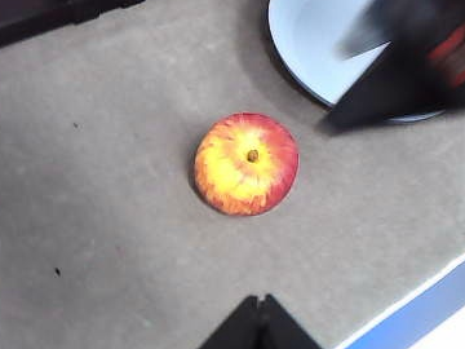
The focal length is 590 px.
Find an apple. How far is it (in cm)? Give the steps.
Location: (246, 162)
Edges: (218, 211), (273, 119)
Size in pixels = sqrt((273 - 218)^2 + (211 - 119)^2) = 107 px
True size: about 8.6 cm
Depth = focal length * true size / size in pixels = 590 * 8.6 / 107 = 47.4 cm
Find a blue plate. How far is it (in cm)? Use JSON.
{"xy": [333, 14], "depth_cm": 55.5}
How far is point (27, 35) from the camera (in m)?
0.489
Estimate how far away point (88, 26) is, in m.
0.508
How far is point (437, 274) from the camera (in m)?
0.458
